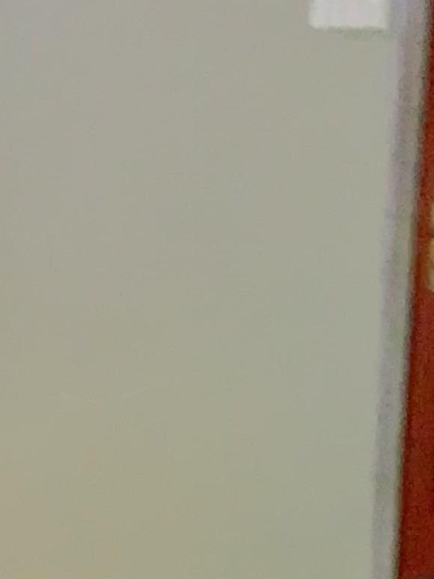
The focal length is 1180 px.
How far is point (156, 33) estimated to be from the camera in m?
2.45

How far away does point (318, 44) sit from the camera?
8.88 ft

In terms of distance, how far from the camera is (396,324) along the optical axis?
311 centimetres

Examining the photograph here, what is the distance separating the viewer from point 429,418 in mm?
3237

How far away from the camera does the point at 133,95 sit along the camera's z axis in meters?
2.44

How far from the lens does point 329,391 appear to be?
293 cm

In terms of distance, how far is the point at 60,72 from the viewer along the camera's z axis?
233cm

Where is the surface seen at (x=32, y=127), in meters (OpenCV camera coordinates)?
(-0.35, -0.30, 2.32)

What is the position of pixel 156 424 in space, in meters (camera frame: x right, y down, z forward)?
(-0.14, 0.30, 2.63)

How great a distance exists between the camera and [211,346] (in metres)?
2.68

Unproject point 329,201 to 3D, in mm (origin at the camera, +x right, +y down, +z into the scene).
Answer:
(264, -205, 2822)

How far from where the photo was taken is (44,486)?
97.3 inches
